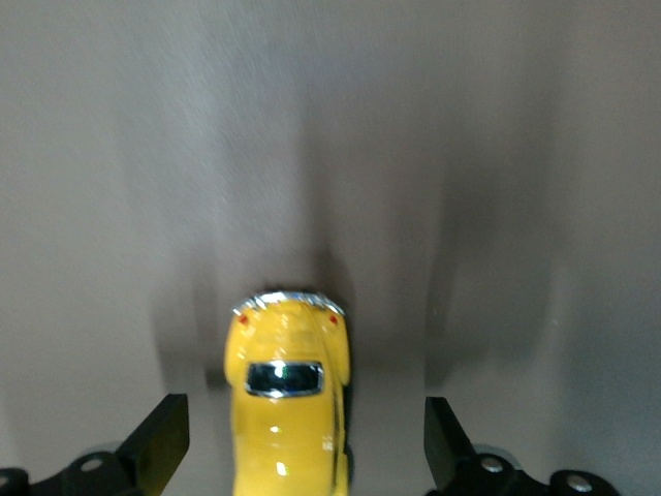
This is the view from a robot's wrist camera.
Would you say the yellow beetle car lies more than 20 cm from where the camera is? No.
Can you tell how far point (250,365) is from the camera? 13.3 cm.
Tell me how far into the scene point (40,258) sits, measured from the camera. 14.7 cm.
